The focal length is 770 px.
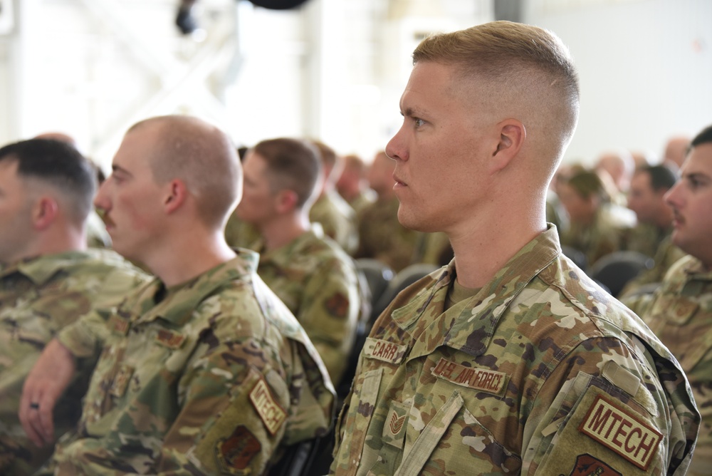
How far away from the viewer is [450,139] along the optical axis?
3.92 feet

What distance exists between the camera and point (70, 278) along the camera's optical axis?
2.34 metres

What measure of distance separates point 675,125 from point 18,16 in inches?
302

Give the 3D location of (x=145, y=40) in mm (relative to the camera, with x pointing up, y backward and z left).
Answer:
(2343, -9141, 2495)

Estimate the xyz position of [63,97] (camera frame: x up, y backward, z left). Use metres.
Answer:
(1.64, -9.04, 3.43)

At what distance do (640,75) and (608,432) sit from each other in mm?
9603

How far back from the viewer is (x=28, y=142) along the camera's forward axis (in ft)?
8.06

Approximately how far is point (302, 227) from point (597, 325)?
84.2 inches

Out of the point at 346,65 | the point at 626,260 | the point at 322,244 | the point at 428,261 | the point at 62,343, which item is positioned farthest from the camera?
the point at 346,65

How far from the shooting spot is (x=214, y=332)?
1682 millimetres

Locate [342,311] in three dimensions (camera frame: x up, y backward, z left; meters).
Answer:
(-0.26, -2.71, 0.05)

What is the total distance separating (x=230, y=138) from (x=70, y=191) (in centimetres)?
76

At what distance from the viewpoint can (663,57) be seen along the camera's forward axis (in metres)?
9.38

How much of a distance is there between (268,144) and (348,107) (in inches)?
303

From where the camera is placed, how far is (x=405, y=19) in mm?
10469

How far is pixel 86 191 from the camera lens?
2.50 meters

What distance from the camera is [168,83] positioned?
905 cm

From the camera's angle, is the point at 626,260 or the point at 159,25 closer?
the point at 626,260

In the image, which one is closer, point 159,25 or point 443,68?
point 443,68

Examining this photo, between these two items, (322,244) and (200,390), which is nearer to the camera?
(200,390)

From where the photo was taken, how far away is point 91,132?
916 centimetres

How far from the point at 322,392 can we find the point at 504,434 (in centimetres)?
78

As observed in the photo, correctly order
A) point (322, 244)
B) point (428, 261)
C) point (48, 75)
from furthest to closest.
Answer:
point (48, 75), point (428, 261), point (322, 244)
